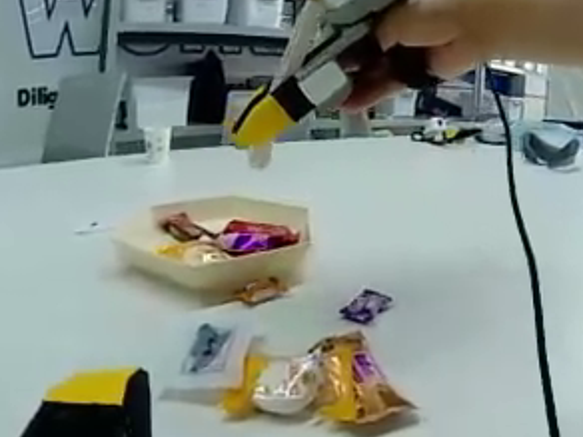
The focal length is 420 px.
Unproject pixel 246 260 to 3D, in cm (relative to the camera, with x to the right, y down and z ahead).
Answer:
(-3.8, 3.5, 35.3)

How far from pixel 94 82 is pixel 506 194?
1.519 metres

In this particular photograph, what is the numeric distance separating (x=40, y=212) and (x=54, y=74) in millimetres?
2235

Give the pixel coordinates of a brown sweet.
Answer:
(258,292)

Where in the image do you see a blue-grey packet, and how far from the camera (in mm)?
[206,350], 260 mm

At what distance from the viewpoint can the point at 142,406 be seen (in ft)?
0.327

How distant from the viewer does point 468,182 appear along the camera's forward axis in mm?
790

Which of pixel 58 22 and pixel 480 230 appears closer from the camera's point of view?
pixel 480 230

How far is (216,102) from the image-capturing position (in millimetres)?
2534

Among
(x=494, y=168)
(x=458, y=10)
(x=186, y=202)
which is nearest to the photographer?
(x=458, y=10)

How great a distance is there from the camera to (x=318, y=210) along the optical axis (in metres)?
0.599

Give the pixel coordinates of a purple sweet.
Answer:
(366,304)

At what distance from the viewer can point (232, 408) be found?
21.5cm

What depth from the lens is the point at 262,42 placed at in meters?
2.694

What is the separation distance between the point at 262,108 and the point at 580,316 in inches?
12.12

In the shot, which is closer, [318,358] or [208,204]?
[318,358]

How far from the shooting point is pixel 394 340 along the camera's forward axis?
28.8cm

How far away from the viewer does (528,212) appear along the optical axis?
586 millimetres

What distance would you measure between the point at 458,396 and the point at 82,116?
1649 millimetres

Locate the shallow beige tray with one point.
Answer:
(156, 250)

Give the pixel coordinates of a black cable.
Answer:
(540, 332)

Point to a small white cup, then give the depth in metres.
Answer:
[284, 388], 0.217 metres

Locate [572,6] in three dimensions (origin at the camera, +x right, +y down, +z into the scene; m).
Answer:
(0.183, -0.143, 0.211)
